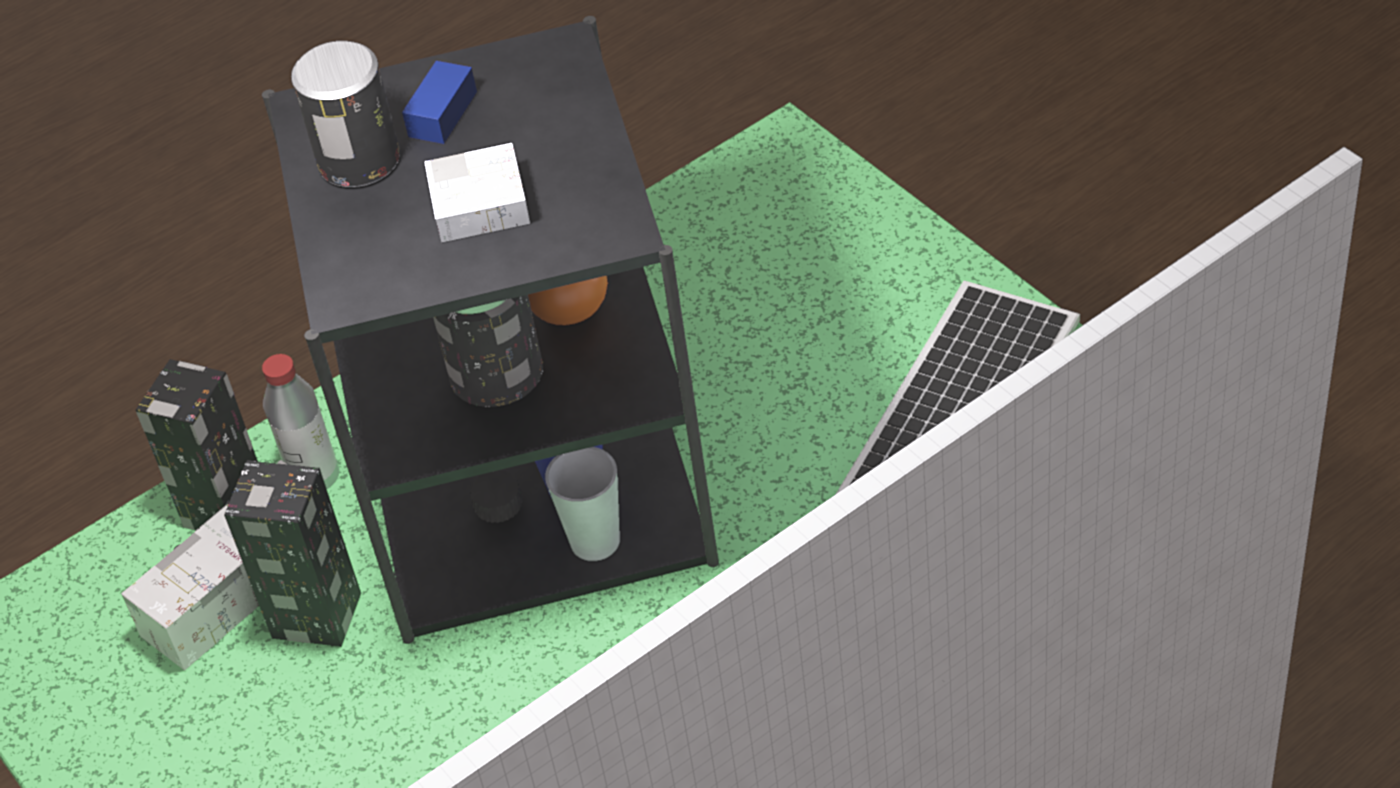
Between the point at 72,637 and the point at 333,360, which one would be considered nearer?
the point at 72,637

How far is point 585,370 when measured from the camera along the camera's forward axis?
2.235m

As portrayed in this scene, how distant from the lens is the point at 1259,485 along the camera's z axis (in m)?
2.257

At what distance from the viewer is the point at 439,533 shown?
7.852ft

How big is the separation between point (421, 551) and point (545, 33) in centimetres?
52.5

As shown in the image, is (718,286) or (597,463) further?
(718,286)

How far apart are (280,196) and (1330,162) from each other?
2.482 meters

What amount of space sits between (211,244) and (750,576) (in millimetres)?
2494

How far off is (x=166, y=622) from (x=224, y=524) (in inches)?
4.79

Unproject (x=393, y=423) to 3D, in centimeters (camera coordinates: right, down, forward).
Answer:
(-28.0, 2.7, 221.5)

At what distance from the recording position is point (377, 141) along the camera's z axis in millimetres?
2093

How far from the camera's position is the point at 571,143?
2.133 metres

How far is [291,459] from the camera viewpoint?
2423 mm

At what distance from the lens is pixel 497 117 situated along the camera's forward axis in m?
2.165

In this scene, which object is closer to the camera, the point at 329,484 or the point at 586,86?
the point at 586,86

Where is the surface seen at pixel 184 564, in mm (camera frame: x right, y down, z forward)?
(-495, 164, 2325)

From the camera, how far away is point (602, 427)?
218.7 cm

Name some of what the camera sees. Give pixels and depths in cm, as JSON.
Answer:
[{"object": "cup", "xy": [586, 500], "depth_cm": 226.8}, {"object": "block", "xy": [439, 102], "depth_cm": 214.1}]
